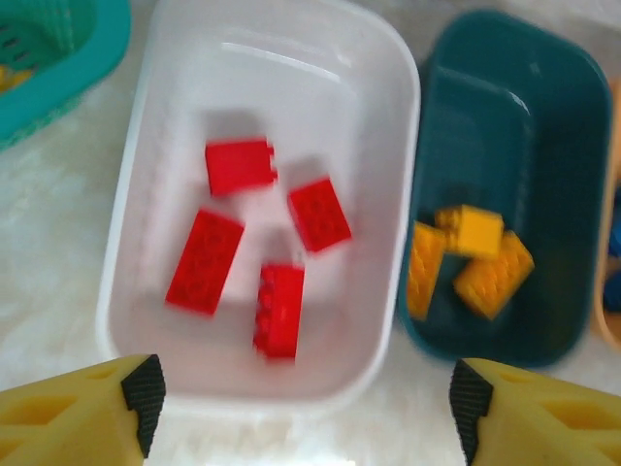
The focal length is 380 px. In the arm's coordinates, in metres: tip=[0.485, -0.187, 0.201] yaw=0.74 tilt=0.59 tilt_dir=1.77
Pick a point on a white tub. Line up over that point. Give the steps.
White tub: pixel (291, 78)
Where the gripper would land: (221, 297)
Gap right in the image ≈ 0.047 m
Gap up in the image ≈ 0.160 m
Image right, in the arm's axes = (cos(yaw), sin(yaw)) = (cos(0.74), sin(0.74)) = (0.738, 0.674)
Image up, in the arm's axes = (-sin(yaw), cos(yaw)) = (-0.674, 0.738)
Move = gap right × image right + gap up × image up = 0.047 × (0.738, 0.674) + 0.160 × (-0.674, 0.738) = (-0.073, 0.150) m
Target = tip + move = (0.485, -0.187) + (-0.073, 0.150) = (0.412, -0.037) m
Distance to move = √((-0.073)² + 0.150²) = 0.167 m
Lined up to begin with (within 0.02 m)? 0.167 ≥ 0.02, so no
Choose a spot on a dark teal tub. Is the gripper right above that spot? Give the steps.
Dark teal tub: pixel (524, 126)
Where the gripper would land: (221, 297)
Gap right in the image ≈ 0.264 m
Gap up in the image ≈ 0.146 m
Image right, in the arm's axes = (cos(yaw), sin(yaw)) = (cos(0.74), sin(0.74)) = (0.738, 0.674)
Image up, in the arm's axes = (-sin(yaw), cos(yaw)) = (-0.674, 0.738)
Move = gap right × image right + gap up × image up = 0.264 × (0.738, 0.674) + 0.146 × (-0.674, 0.738) = (0.096, 0.286) m
Target = tip + move = (0.485, -0.187) + (0.096, 0.286) = (0.581, 0.099) m
Distance to move = √(0.096² + 0.286²) = 0.302 m
Lined up (within 0.02 m)? 0.302 ≥ 0.02, so no
